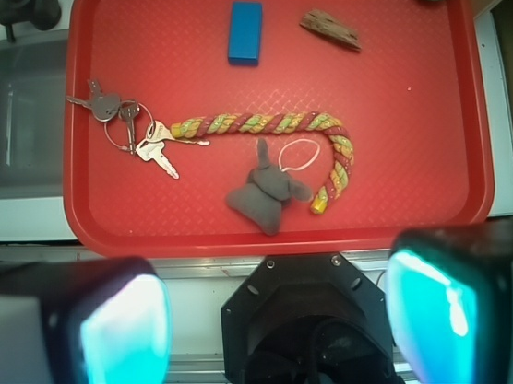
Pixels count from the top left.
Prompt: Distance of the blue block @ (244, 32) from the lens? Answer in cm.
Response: 29 centimetres or so.

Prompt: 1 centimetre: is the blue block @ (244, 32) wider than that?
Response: Yep

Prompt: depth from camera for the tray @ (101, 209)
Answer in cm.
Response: 28 centimetres.

